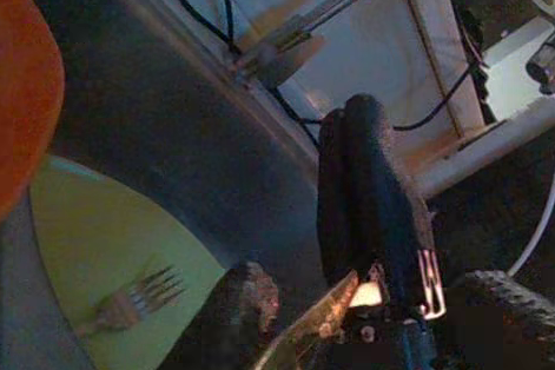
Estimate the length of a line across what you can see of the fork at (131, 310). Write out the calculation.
Actual size: about 2.8 cm
Edge pixels: (118, 289), (139, 322)
Apparent size = sqrt((139 - 118)^2 + (322 - 289)^2) = 39 px
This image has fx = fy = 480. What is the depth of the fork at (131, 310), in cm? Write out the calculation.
Distance from the camera = focal length * actual size / apparent size = 480 * 2.8 / 39 = 34.5 cm
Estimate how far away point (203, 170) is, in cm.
52.3
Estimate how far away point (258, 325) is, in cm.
8.2
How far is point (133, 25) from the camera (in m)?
0.379
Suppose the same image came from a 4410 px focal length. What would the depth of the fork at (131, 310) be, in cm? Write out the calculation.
Distance from the camera = focal length * actual size / apparent size = 4410 * 2.8 / 39 = 316.6 cm
